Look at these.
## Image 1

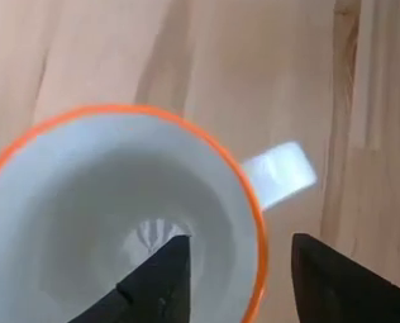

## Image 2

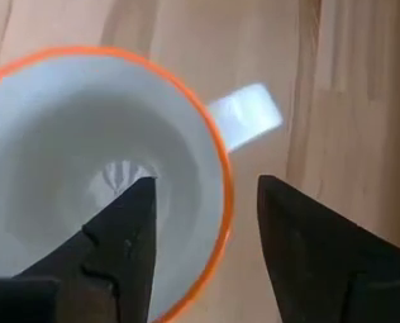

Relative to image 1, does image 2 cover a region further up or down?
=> down
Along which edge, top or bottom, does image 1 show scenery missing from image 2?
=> top
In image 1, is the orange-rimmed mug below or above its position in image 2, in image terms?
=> below
